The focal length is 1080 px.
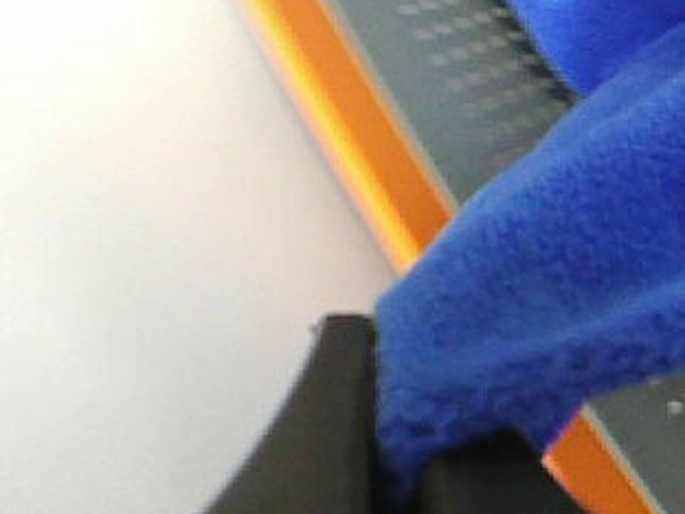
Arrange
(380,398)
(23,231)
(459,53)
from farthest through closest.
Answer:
(459,53) > (23,231) > (380,398)

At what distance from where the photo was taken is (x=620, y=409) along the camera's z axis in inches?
13.15

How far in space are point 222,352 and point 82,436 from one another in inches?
1.72

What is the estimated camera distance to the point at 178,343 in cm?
29.5

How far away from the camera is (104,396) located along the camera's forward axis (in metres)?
0.280

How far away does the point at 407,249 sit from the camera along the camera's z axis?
1.057 feet

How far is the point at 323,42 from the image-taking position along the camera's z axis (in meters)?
0.332

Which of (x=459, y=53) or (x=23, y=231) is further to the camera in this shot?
(x=459, y=53)

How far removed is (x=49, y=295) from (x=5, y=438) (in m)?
0.038

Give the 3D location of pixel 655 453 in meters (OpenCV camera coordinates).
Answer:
(0.093, 0.058, 0.332)

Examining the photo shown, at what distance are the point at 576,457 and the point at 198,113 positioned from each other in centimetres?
15.1

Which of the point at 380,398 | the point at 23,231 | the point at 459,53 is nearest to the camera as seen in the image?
the point at 380,398

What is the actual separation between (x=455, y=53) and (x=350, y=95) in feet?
0.159

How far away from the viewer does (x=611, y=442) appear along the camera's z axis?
32.8 cm

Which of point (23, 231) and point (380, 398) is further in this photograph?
point (23, 231)

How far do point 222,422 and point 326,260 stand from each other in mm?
61

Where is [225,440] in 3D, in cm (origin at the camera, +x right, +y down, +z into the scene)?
(-3.0, 4.7, 29.1)

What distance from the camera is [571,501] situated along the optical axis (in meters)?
0.084

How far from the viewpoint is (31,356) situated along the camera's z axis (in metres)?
0.276

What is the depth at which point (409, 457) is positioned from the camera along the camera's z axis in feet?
0.298

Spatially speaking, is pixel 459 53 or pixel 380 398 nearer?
pixel 380 398

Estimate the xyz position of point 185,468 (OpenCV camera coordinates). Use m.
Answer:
(-0.039, 0.052, 0.283)

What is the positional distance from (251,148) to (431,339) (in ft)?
0.768
